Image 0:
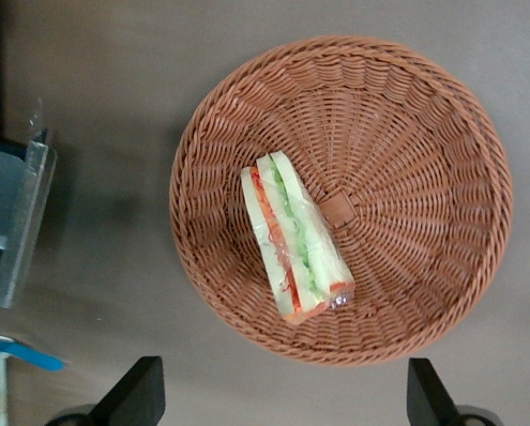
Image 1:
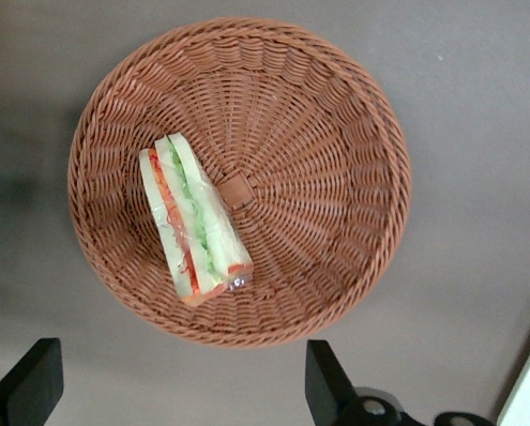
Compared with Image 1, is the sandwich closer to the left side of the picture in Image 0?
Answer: no
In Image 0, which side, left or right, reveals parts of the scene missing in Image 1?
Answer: left
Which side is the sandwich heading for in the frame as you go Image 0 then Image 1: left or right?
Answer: left
